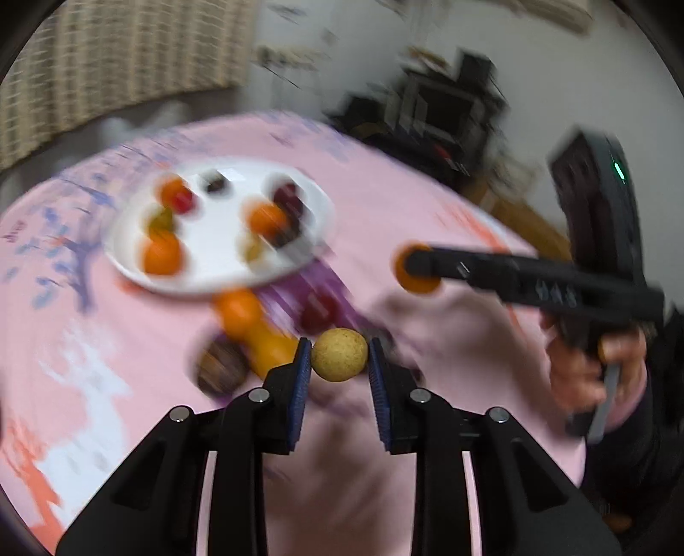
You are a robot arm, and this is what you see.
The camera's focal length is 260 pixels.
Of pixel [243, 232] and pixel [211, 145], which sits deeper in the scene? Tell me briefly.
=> Pixel [211, 145], I'd say.
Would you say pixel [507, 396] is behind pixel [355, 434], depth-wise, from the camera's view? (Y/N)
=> Y.
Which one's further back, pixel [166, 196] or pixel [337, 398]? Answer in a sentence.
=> Pixel [166, 196] sits farther back.
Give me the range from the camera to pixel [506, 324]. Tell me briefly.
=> Close to 0.238 metres.
